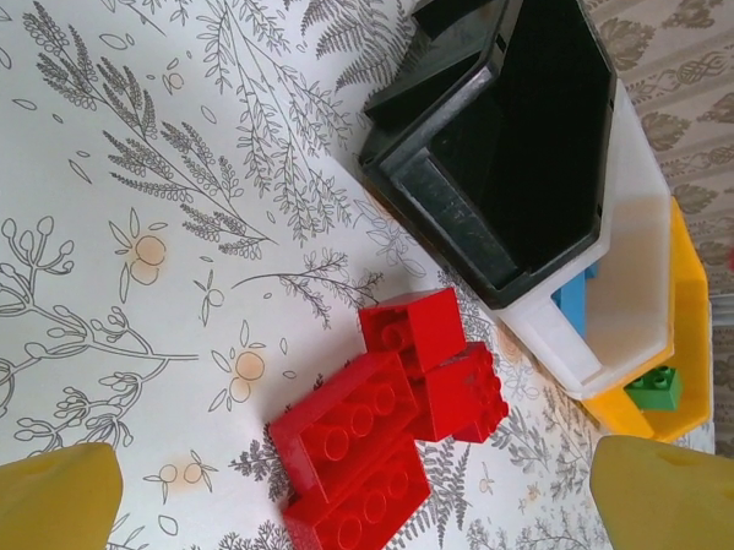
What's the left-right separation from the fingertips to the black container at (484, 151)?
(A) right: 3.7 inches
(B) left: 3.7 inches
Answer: (A)
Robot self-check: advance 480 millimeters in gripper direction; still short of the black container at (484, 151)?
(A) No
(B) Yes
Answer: (A)
